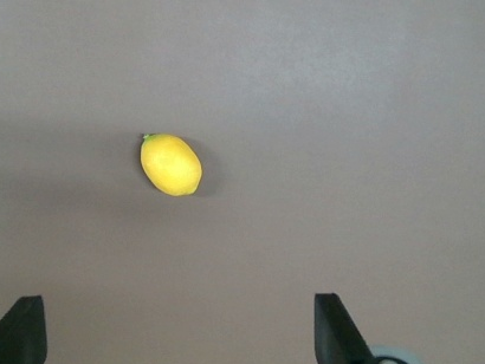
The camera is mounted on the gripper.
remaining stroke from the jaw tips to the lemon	39 centimeters
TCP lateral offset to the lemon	left by 4 centimeters
